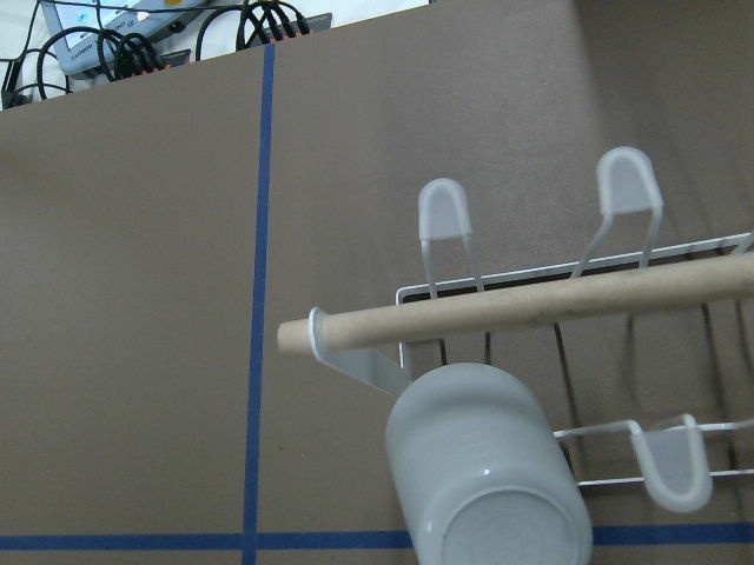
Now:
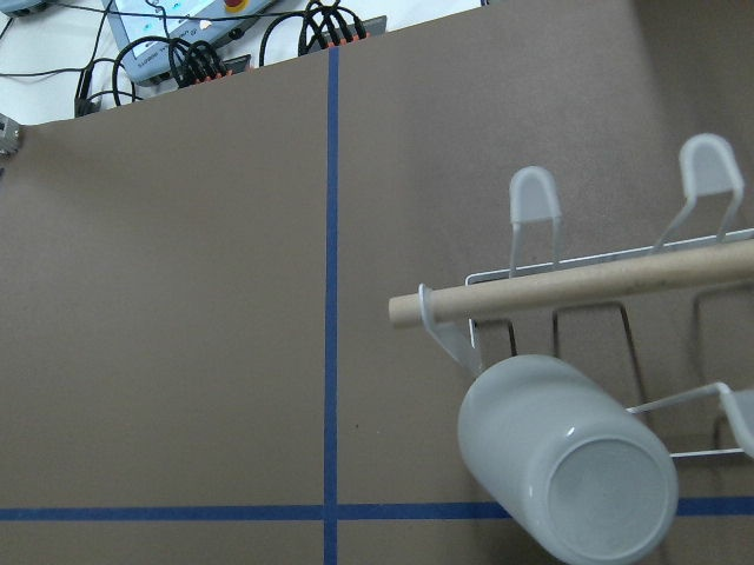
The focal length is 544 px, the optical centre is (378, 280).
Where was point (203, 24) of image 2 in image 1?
[140, 15]
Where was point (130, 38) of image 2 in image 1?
[63, 28]
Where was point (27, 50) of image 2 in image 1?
out of view
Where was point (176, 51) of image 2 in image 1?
[107, 43]
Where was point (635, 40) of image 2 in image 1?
[576, 45]
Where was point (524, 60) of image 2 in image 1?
[464, 63]
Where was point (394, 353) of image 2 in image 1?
[321, 370]
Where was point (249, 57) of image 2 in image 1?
[189, 51]
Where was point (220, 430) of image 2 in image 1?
[136, 451]
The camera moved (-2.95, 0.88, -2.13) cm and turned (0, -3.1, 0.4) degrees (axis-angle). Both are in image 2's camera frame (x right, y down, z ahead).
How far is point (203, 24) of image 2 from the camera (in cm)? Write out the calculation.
Match in image 1: (140, 15)
Lens distortion: small
Without the rotation = (140, 15) rotated by (0, 3.1, -0.4) degrees = (173, 22)
Disparity in x = 173 - 203 = -30 px
Pixels from centre = 173 - 378 = -205 px
Depth = (focal length * move right - pixels from centre * move ahead) / disparity = (544 * (-2.95) - (-205) * (-2.13)) / (-30) = (-1604.8 - 436.65) / (-30) = -2041.45 / (-30) = 68.0 cm
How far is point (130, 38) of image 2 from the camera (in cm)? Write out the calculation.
Match in image 1: (63, 28)
Lens distortion: small
Without the rotation = (63, 28) rotated by (0, 3.1, -0.4) degrees = (99, 37)
Disparity in x = 99 - 130 = -31 px
Pixels from centre = 99 - 378 = -279 px
Depth = (focal length * move right - pixels from centre * move ahead) / disparity = (544 * (-2.95) - (-279) * (-2.13)) / (-31) = (-1604.8 - 594.27) / (-31) = -2199.07 / (-31) = 70.9 cm
